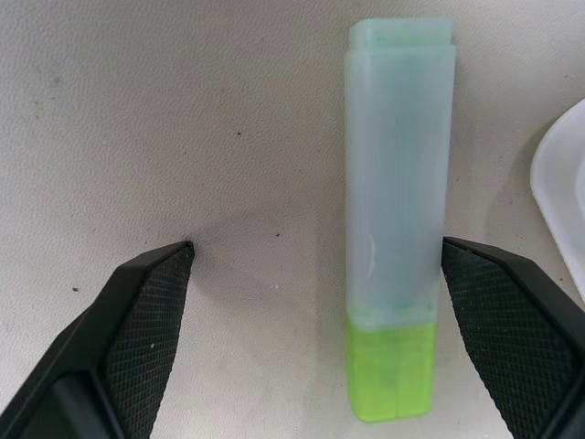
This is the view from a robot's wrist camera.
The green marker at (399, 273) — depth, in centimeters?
9.1
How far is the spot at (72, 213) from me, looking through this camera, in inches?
3.6
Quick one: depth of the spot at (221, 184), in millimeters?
92
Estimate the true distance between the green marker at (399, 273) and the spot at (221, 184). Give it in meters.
0.050
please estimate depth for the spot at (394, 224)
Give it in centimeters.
8.7
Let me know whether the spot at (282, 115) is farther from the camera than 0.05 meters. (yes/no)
yes
